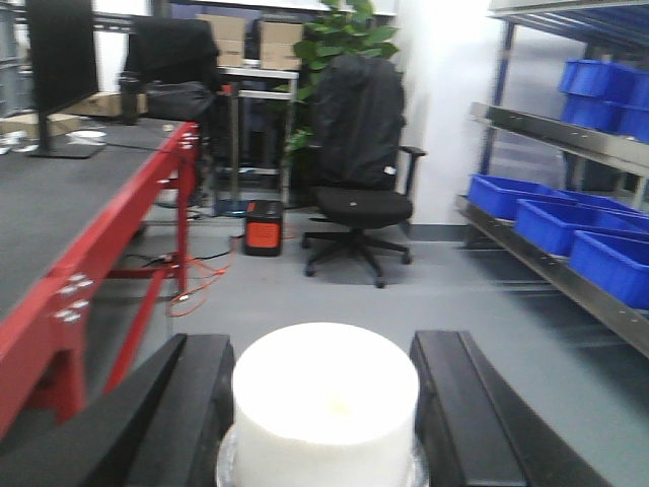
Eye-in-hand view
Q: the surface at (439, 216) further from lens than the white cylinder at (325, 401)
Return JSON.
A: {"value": true}
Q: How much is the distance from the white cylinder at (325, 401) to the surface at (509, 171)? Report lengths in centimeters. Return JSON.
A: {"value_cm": 366.0}
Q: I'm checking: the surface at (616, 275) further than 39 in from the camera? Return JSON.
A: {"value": true}
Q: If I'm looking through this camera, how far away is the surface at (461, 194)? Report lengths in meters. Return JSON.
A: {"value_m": 3.451}
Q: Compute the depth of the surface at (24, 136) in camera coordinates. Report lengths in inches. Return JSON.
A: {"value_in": 58.1}
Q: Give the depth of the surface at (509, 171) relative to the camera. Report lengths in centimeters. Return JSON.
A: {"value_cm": 347.6}
